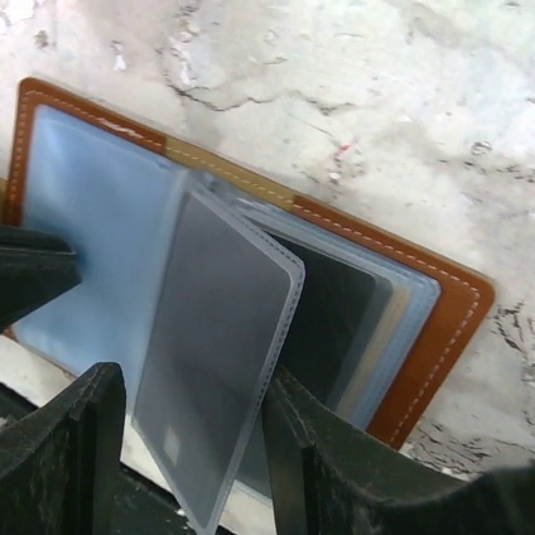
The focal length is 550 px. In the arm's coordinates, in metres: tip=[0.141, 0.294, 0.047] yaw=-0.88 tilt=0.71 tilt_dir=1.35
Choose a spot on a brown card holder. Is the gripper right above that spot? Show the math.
Brown card holder: at (464, 299)
Where the gripper would land: (208, 361)
Error right in the image ≈ 0.063 m
Error up in the image ≈ 0.022 m
Image right, in the arm's axes = (cos(yaw), sin(yaw)) = (cos(-0.88), sin(-0.88)) = (0.637, -0.771)
Image up, in the arm's axes = (-sin(yaw), cos(yaw)) = (0.771, 0.637)
Move = error right × image right + error up × image up = 0.063 × (0.637, -0.771) + 0.022 × (0.771, 0.637) = (0.057, -0.035) m
Goal = tip + move = (0.141, 0.294) + (0.057, -0.035) = (0.198, 0.259) m
Distance to move = √(0.057² + (-0.035)²) = 0.067 m
Lined up (within 0.02 m)? 0.067 ≥ 0.02, so no
